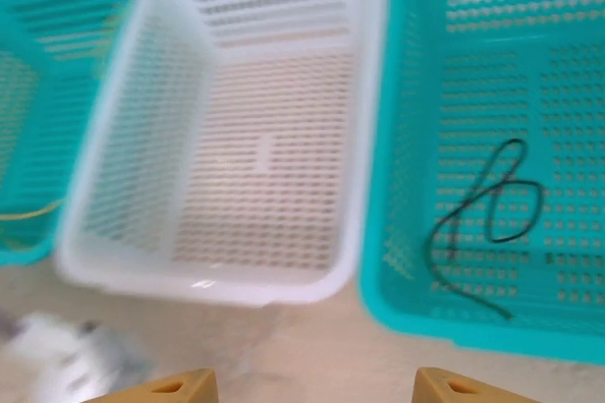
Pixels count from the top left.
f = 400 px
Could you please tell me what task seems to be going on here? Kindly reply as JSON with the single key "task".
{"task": "sorting or moving cords between baskets"}
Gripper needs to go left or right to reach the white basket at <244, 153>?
Left, as far as I can tell.
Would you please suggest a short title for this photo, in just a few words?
Plastic baskets on a tabletop
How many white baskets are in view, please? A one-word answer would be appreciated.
One
